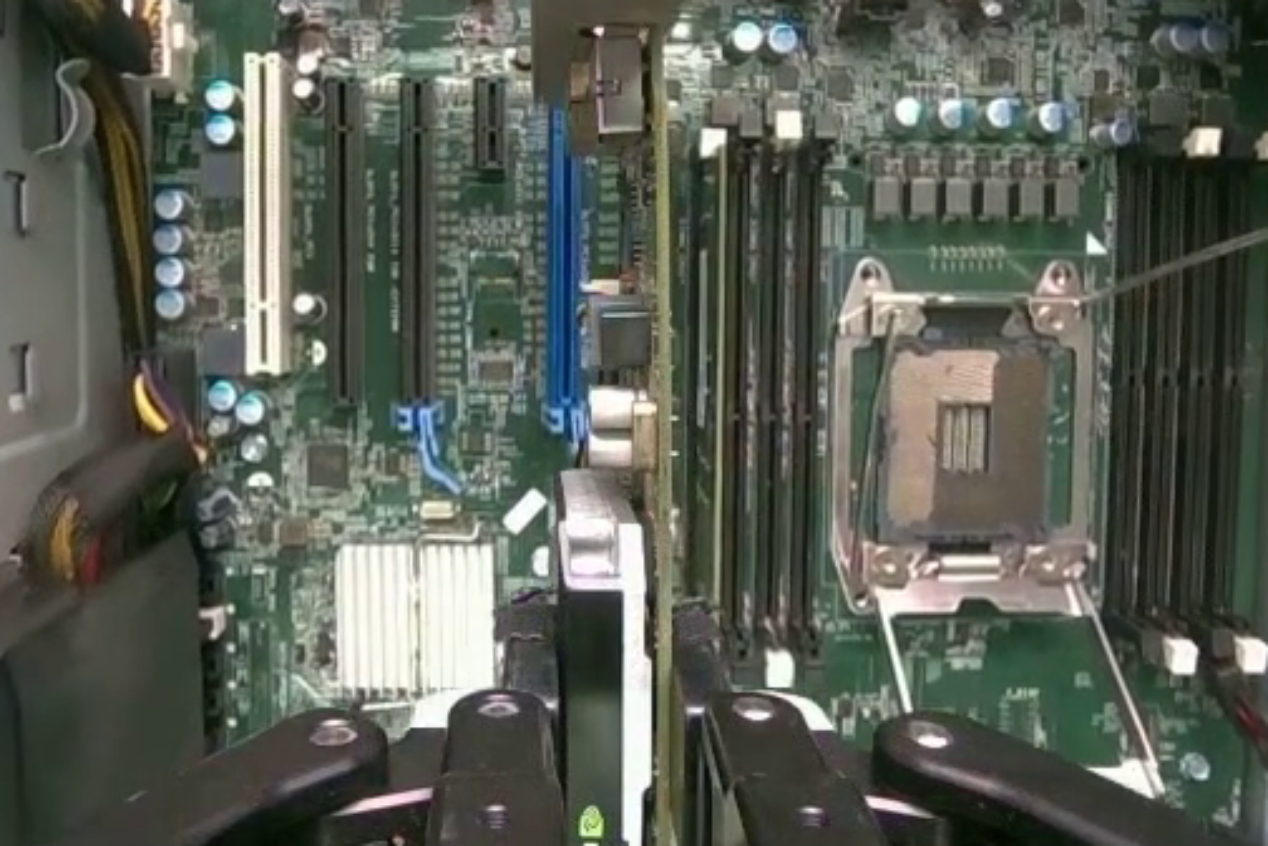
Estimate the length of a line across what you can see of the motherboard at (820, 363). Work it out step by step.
Physical span ~ 30.5 cm
Opposite edges: (197, 363), (1259, 363)
Span in the image = 1259 - 197 = 1062 px
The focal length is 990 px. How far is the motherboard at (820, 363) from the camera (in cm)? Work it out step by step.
Depth = focal length * physical span / span in the image = 990 * 30.5 / 1062 = 28.4 cm
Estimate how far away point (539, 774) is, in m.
0.093
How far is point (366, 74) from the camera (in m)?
0.276
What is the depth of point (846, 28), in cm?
27.8
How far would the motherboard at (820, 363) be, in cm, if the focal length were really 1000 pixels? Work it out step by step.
Depth = focal length * physical span / span in the image = 1000 * 30.5 / 1062 = 28.7 cm
